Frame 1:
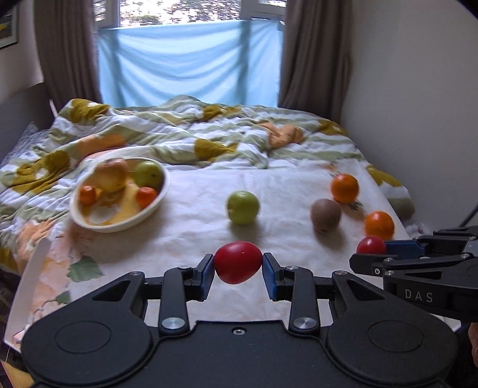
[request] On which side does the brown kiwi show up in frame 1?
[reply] right
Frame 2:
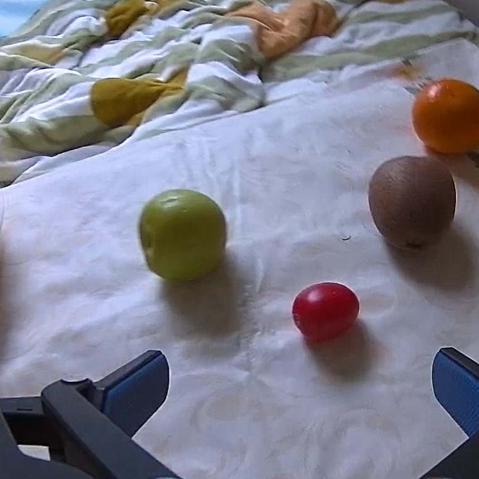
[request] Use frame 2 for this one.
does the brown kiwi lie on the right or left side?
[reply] right
